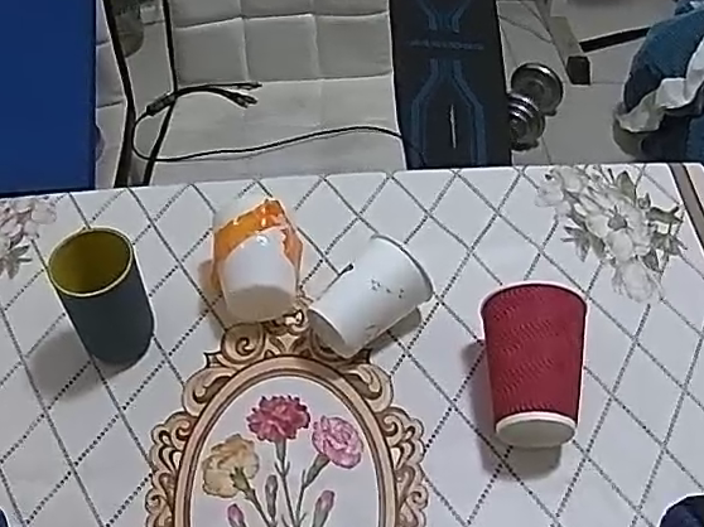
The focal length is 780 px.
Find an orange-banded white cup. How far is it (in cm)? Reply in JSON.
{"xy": [258, 261], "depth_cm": 60.4}
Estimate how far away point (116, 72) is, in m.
1.362
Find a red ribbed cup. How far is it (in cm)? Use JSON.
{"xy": [531, 362], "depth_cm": 52.1}
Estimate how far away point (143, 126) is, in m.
1.452
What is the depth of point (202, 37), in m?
1.407
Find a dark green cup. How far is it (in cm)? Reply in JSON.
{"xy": [102, 296], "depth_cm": 55.5}
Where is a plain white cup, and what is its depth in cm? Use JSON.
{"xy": [371, 293], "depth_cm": 57.5}
